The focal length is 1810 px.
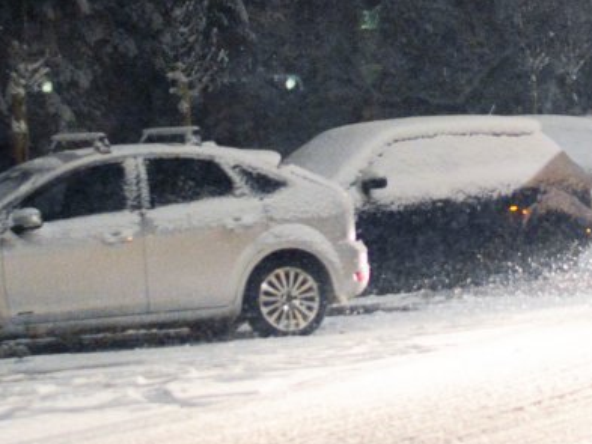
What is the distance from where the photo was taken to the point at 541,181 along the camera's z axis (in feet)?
61.2

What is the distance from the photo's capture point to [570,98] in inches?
1838

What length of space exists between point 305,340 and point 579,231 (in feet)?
19.0

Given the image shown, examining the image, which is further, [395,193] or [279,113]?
[279,113]

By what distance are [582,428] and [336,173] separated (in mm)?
8600

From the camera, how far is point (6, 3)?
22122mm

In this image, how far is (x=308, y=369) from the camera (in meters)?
12.2

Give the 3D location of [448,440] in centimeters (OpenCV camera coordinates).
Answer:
(78, 111, 924)

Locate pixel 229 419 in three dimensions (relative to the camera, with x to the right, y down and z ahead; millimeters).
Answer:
(-370, 1107, 10237)

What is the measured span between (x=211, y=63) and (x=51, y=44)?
11318mm

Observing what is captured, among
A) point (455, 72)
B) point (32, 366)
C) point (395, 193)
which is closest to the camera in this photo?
point (32, 366)

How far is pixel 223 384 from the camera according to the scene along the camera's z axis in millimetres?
11579

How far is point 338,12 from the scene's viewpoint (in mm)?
40841

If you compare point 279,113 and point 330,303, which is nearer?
point 330,303

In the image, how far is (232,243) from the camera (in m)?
14.1

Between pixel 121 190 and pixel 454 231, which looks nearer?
pixel 121 190

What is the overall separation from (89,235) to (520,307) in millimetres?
4096

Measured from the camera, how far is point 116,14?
80.4ft

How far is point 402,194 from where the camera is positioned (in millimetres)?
17892

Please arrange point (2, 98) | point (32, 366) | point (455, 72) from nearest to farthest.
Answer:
1. point (32, 366)
2. point (2, 98)
3. point (455, 72)

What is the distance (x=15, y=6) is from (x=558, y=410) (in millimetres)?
13512

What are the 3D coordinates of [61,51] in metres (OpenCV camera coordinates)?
(-3.06, -2.22, 23.69)

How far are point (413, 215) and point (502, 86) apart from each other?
27511 mm
